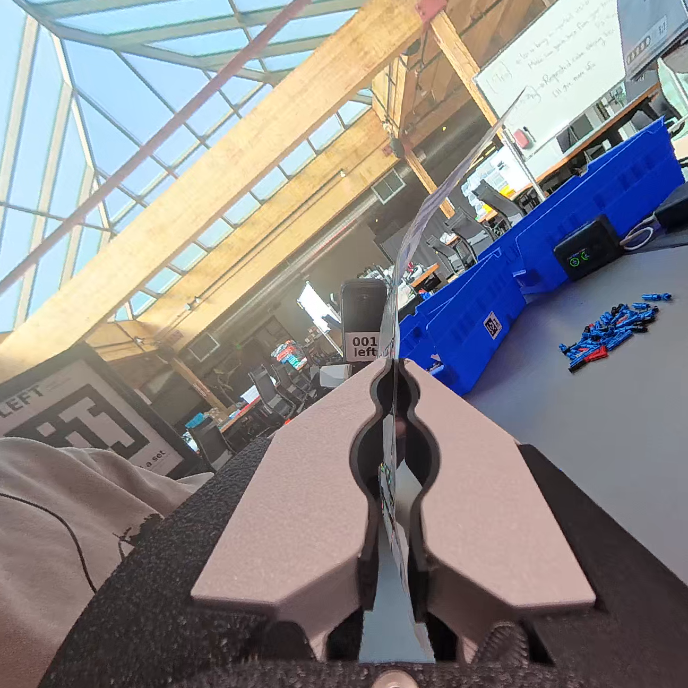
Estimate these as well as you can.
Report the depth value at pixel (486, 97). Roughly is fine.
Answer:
About 287 centimetres.
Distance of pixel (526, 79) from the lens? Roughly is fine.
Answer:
About 278 centimetres.
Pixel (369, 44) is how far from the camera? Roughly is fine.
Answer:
About 539 centimetres.
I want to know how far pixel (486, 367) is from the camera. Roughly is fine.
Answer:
About 57 centimetres.
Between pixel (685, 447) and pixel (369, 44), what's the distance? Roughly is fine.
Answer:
About 620 centimetres.
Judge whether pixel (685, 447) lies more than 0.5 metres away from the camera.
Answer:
No.
